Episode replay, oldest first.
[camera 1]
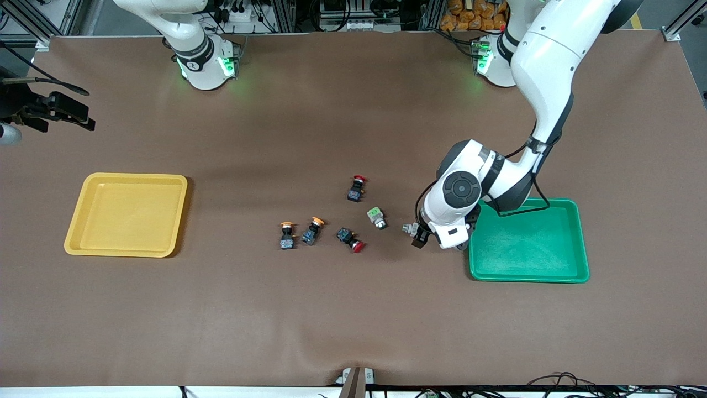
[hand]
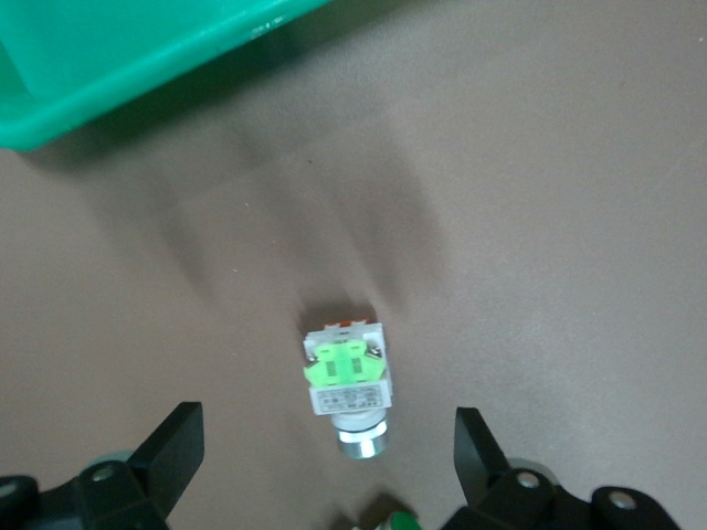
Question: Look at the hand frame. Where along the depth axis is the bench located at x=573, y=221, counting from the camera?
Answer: approx. 7.8 inches

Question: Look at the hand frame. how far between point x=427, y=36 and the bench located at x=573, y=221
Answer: approx. 4.2 inches

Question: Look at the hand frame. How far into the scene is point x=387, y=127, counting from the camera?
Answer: approx. 7.7 inches

